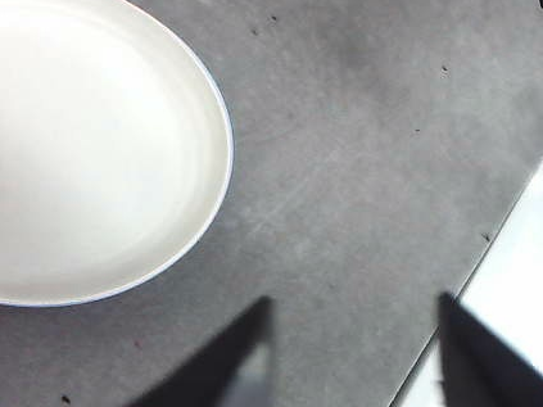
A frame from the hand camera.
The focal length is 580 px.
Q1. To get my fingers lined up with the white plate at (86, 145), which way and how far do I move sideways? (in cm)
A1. Estimate: 15.9 centimeters left.

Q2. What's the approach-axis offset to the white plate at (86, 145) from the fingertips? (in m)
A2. About 0.220 meters along the axis.

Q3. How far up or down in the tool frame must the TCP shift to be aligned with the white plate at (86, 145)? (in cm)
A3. You'd move 3.5 centimeters down.

